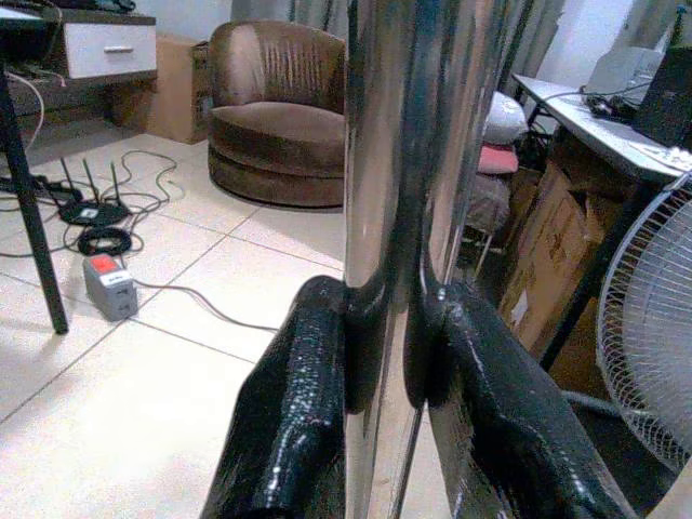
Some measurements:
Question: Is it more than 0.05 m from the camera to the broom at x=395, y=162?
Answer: yes

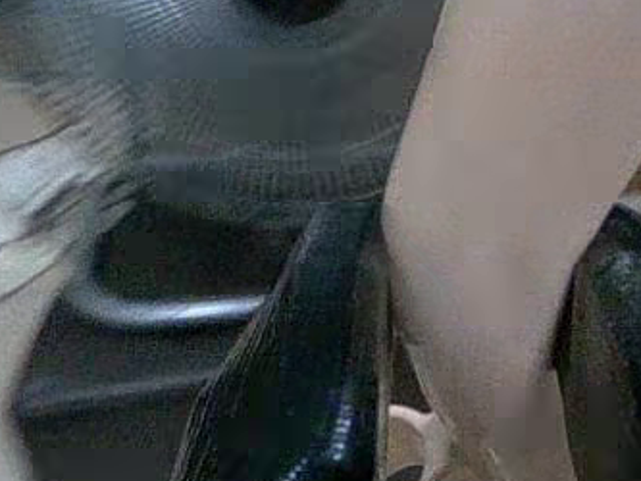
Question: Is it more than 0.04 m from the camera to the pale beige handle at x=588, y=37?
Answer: yes

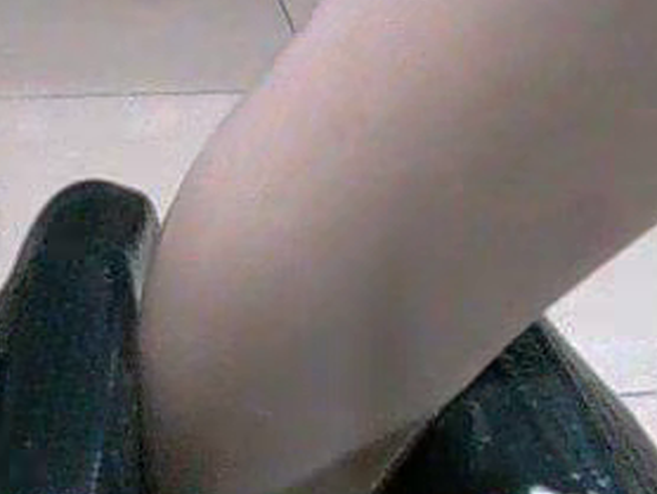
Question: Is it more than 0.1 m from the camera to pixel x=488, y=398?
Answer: no

